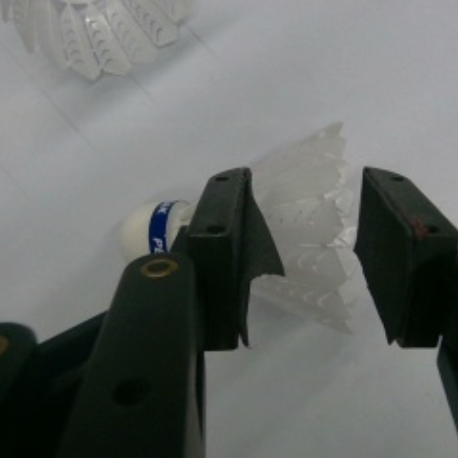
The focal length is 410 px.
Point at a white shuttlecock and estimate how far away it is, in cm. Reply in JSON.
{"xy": [100, 35], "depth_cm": 16.5}
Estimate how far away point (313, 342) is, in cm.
14.9
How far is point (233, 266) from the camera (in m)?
0.080
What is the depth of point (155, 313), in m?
0.066
